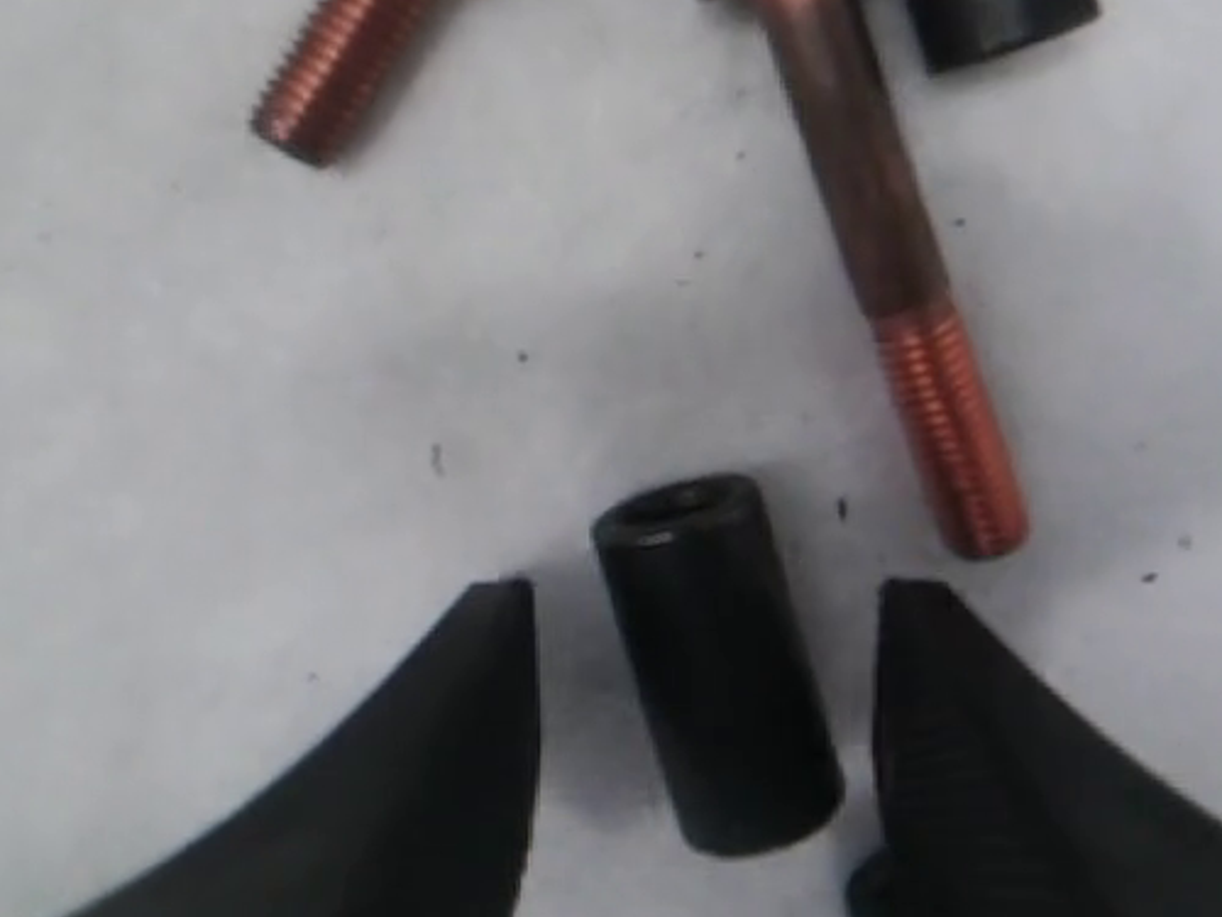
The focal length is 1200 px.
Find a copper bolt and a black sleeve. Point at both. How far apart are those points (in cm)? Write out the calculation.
Copper bolt: at (866, 201), depth ≈ 11.7 cm
Black sleeve: at (719, 663), depth ≈ 11.3 cm
Gap across the image ≈ 4.6 cm
Depth gap = 11.7 - 11.3 = 0.4 cm
Distance = √(gap across the image² + depth gap²) = √(4.6² + 0.4²) = 4.6 cm
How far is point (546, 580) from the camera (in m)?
0.126
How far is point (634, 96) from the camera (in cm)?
12.3
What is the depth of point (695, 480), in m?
0.125
